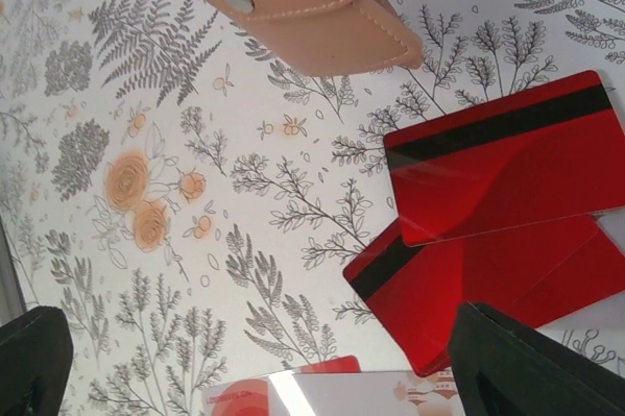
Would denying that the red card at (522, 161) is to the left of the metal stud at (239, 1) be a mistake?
No

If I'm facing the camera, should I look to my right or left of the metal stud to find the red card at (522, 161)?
Left

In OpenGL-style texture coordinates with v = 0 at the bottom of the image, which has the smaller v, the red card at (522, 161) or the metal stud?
The red card

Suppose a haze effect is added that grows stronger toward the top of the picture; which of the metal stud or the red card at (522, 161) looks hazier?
The metal stud

